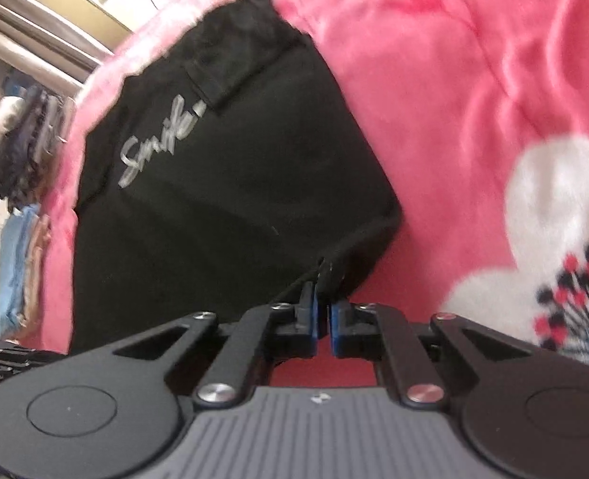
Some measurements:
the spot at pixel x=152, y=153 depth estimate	17.4 inches
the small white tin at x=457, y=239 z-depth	small white tin not found
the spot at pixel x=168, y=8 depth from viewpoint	24.9 inches
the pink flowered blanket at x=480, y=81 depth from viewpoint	8.5 inches
